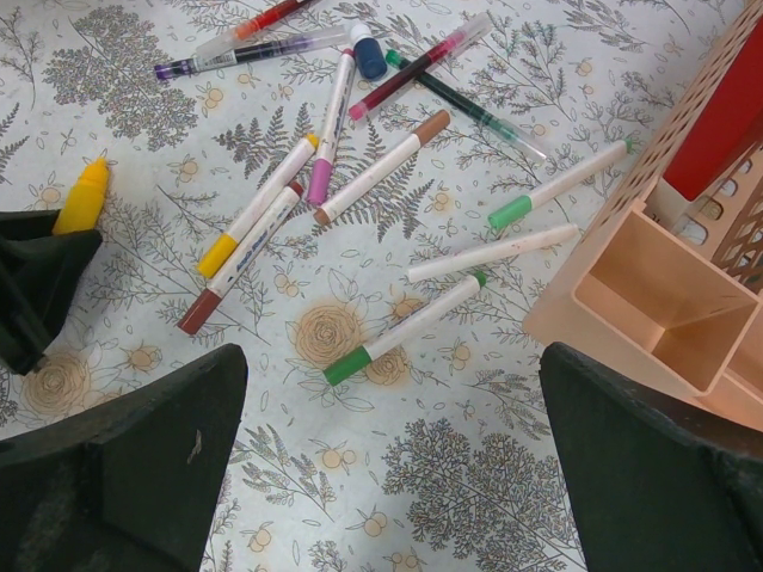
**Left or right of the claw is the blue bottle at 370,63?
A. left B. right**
A

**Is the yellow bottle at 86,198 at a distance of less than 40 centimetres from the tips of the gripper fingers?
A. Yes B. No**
A

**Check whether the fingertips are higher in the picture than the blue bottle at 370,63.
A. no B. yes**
A

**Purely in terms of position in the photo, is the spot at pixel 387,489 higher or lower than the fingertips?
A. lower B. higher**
A

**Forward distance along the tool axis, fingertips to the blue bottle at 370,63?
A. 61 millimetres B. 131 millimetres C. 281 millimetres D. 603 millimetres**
C

